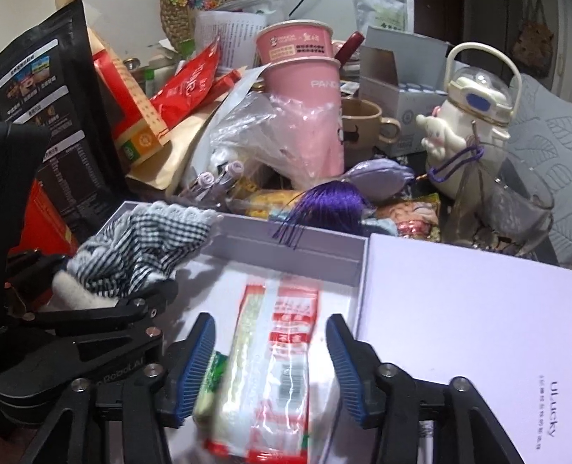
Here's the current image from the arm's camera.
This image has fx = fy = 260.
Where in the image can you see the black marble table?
This image doesn't seem to have a black marble table in it.
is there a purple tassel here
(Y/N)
Y
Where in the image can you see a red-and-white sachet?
[272, 367]
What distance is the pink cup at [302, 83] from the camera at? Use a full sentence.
In this image, the depth of the pink cup at [302, 83] is roughly 213 millimeters.
